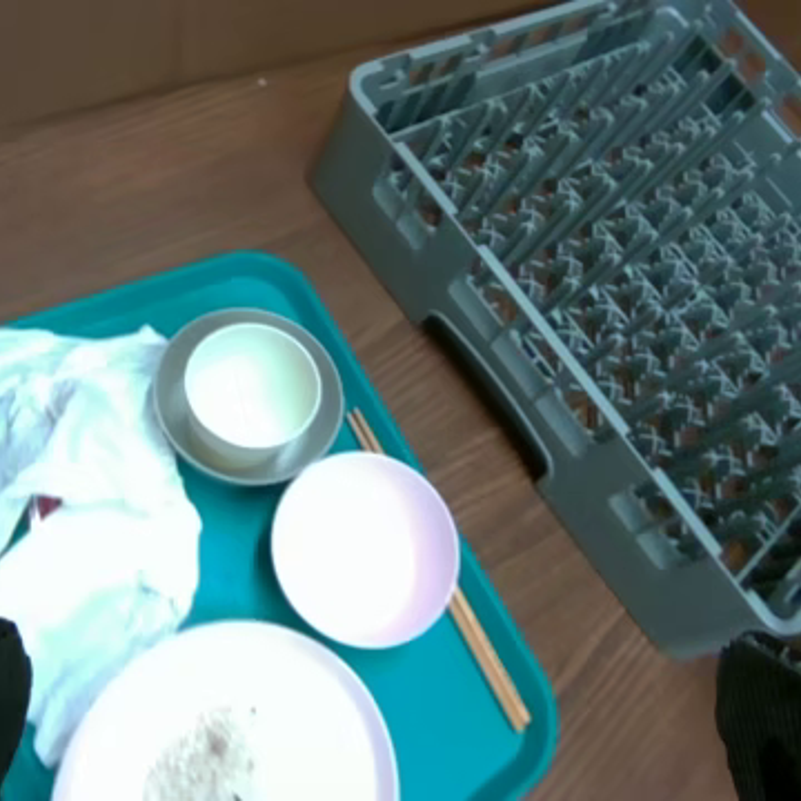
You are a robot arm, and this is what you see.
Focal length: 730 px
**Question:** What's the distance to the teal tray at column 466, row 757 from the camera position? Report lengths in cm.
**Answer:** 45.6 centimeters

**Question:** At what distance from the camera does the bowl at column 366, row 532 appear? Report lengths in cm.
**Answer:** 45.9 centimeters

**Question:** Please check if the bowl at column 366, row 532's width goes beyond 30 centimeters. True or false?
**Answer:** false

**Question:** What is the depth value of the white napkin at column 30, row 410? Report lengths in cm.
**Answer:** 42.3 centimeters

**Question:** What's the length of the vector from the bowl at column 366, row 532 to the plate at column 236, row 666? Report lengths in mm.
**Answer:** 110 millimeters

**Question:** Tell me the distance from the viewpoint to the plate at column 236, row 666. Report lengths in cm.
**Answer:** 42.5 centimeters

